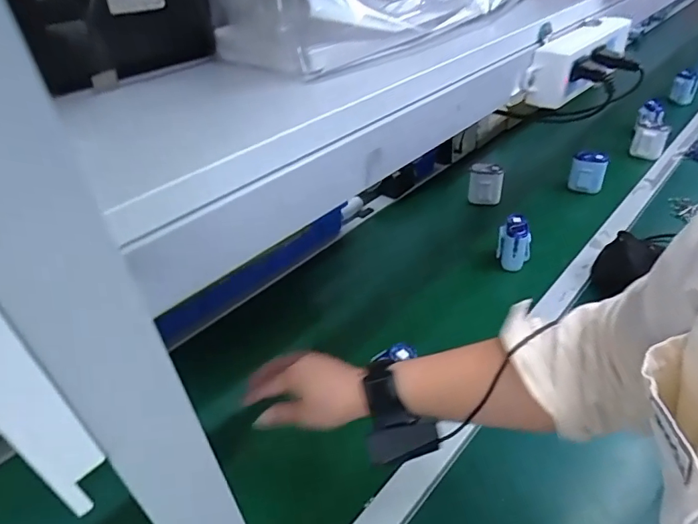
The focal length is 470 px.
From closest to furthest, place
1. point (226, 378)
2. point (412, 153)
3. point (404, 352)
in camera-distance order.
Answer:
point (412, 153), point (404, 352), point (226, 378)

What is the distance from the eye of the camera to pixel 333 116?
269 millimetres

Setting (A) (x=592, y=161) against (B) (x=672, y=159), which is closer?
(A) (x=592, y=161)

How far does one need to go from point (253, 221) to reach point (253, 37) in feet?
0.551

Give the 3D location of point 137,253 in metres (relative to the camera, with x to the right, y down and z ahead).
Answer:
(-0.093, -0.004, 0.208)

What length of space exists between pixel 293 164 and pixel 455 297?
647mm

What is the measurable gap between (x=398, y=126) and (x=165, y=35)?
0.195 metres

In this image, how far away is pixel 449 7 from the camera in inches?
15.30

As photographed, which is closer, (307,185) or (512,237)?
(307,185)

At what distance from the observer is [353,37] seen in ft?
1.052

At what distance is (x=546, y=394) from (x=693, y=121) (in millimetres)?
1332

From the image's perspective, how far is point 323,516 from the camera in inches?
24.66

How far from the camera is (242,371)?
2.365 feet

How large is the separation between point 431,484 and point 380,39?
475 millimetres

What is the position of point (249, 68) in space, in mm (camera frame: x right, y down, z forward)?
(-73, -143, 348)

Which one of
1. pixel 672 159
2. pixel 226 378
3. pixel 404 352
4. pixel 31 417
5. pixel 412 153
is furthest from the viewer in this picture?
pixel 672 159

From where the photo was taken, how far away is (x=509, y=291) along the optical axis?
2.890 ft

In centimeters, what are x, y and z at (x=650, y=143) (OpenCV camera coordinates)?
(73.5, -28.8, 115.2)

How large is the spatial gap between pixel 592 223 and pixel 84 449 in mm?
1234

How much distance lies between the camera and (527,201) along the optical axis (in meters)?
1.150

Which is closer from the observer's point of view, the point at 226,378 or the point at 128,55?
the point at 128,55

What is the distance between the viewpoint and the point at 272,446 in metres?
0.620

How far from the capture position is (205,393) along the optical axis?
0.672 meters
